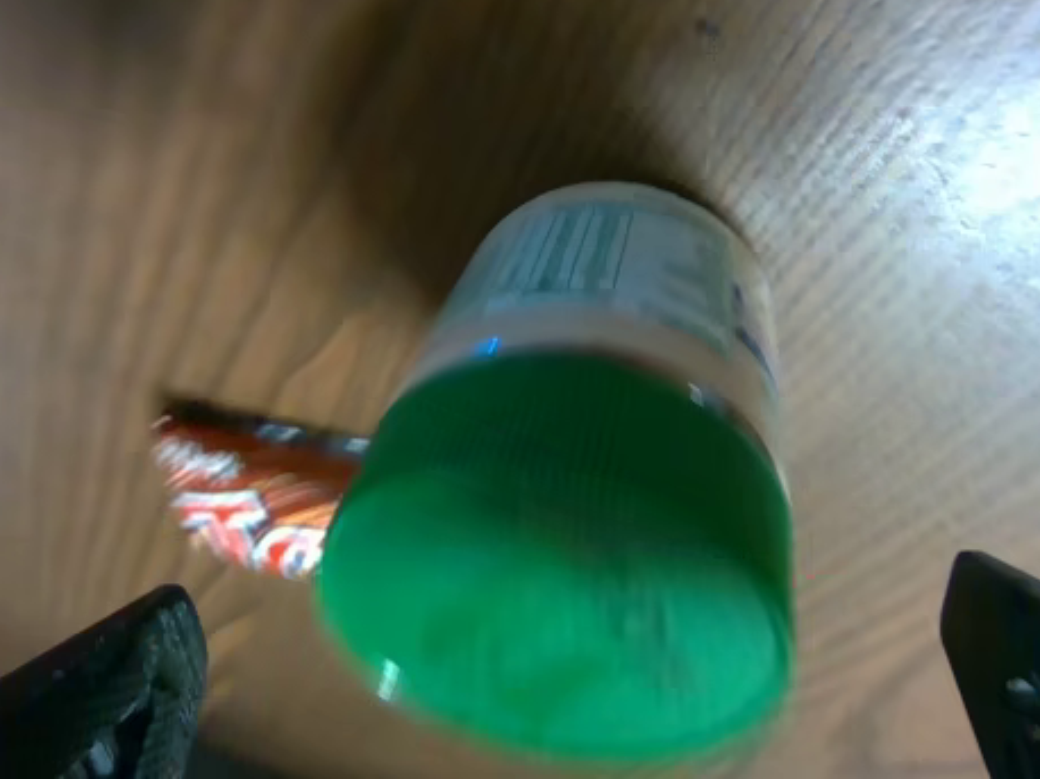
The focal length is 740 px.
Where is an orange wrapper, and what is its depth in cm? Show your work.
Location: (260, 471)
Opposite edges: (232, 563), (265, 416)
Span in the image = √((265 - 232)² + (563 - 416)²) = 151 px
Actual span ≈ 4.4 cm
Depth = focal length · actual span / span in the image = 740 · 4.4 / 151 = 21.6 cm
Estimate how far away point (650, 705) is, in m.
0.105
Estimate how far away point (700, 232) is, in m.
0.132
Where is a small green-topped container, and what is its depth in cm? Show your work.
Location: (552, 571)
Opposite edges: (355, 482), (775, 467)
Span in the image = √((775 - 355)² + (482 - 467)²) = 420 px
Actual span ≈ 5.6 cm
Depth = focal length · actual span / span in the image = 740 · 5.6 / 420 = 9.9 cm
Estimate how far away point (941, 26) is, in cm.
12.0
